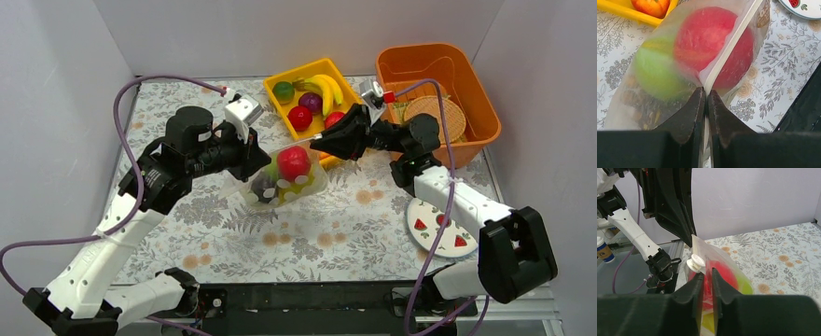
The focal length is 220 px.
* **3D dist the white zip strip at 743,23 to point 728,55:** 2.3 cm
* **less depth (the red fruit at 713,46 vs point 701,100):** point 701,100
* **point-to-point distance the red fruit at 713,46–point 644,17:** 28.8 cm
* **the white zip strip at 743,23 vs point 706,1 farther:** point 706,1
